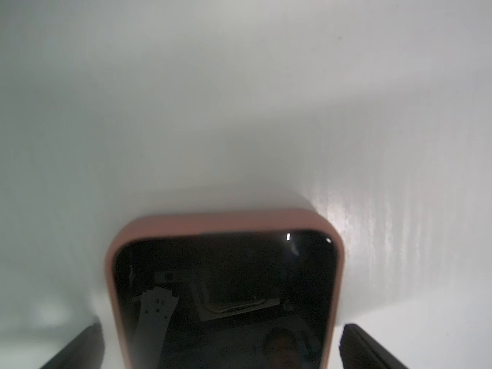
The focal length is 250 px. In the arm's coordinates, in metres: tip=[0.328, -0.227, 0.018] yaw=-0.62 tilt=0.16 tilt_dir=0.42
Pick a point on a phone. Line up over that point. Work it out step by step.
Phone: at (225, 285)
Spot straight below the gripper: (221, 333)
Error right in the picture ≈ 0.000 m
Error up in the picture ≈ 0.029 m
Picture right, in the arm's axes = (cos(yaw), sin(yaw)) = (cos(-0.62), sin(-0.62)) = (0.814, -0.581)
Picture up, in the arm's axes = (-sin(yaw), cos(yaw)) = (0.581, 0.814)
Move = error right * picture right + error up * picture up = 0.000 * (0.814, -0.581) + 0.029 * (0.581, 0.814) = (0.017, 0.024) m
Target = tip + move = (0.328, -0.227) + (0.017, 0.024) = (0.345, -0.203) m
Distance to move = sqrt(0.017^2 + 0.024^2) = 0.029 m
Already lined up (within 0.02 m)? 0.029 >= 0.02, so no
